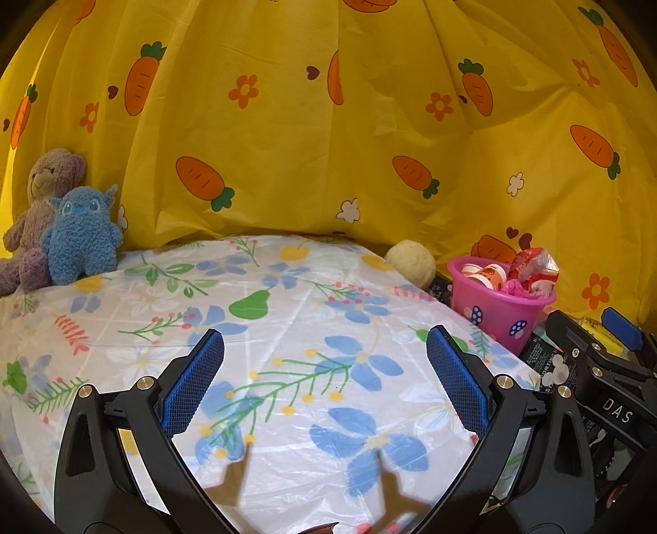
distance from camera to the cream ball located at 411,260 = 59 centimeters
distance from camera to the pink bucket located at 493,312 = 33 centimeters
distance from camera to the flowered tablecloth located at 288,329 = 32 centimeters
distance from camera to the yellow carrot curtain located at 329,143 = 47 centimeters
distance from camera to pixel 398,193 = 68 centimeters
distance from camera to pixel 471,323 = 36 centimeters
